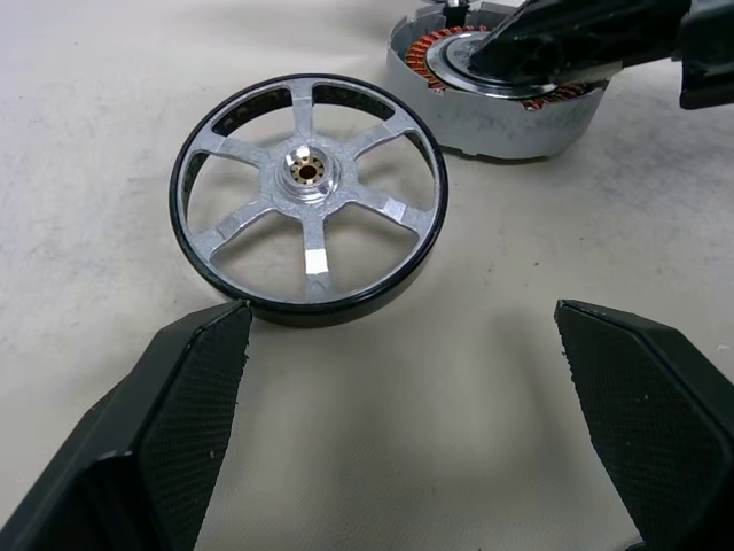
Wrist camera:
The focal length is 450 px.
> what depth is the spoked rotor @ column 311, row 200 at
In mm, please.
128 mm
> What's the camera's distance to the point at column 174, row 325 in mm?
79 mm
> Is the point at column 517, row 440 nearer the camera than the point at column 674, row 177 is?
Yes
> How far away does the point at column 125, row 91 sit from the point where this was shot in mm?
197 mm
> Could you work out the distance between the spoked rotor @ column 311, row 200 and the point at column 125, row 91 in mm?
129 mm
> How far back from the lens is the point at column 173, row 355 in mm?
69 mm
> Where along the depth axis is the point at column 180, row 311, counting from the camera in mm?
128 mm
